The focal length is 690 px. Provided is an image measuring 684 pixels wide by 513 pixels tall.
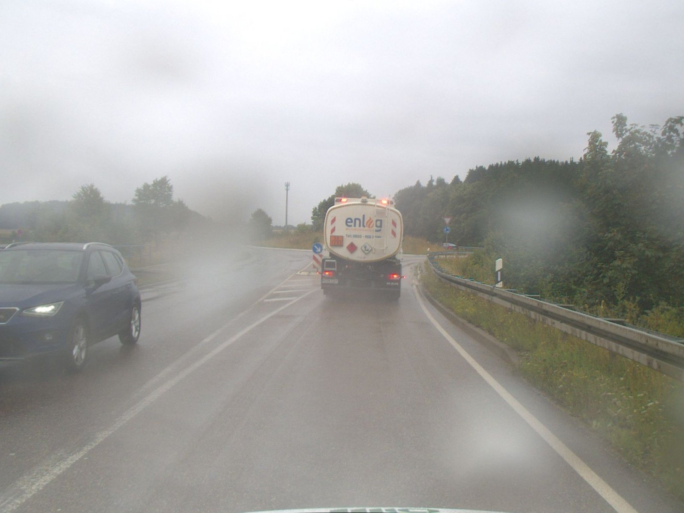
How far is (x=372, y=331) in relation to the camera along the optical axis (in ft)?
67.3

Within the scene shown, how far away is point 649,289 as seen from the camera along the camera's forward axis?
16.5m

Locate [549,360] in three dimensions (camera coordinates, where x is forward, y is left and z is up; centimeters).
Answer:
(870, -263, -125)

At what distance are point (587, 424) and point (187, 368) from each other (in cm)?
488

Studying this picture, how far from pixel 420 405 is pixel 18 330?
16.3 feet

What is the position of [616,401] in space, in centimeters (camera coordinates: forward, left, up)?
(672, -268, -135)

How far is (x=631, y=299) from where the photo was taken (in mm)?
17085

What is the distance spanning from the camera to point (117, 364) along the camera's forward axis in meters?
8.83

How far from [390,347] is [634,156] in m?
8.34

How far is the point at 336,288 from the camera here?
20585mm

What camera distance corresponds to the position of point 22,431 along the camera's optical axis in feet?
26.9

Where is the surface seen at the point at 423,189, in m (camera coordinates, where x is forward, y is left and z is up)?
(20.51, -2.41, 1.91)

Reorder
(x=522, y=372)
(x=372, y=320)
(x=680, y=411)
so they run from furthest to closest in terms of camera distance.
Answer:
(x=372, y=320) > (x=522, y=372) > (x=680, y=411)

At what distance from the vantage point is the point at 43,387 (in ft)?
27.6

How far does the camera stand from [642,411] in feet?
20.4

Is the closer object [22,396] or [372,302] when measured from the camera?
[22,396]

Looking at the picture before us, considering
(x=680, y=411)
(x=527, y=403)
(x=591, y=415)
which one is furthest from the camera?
(x=527, y=403)

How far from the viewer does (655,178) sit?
700 inches

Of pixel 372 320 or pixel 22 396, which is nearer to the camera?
pixel 22 396

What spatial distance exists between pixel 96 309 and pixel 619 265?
14008 mm

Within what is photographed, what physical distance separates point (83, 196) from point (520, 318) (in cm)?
7029

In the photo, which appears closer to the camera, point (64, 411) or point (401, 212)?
point (64, 411)

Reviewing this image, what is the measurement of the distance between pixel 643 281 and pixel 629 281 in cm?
80
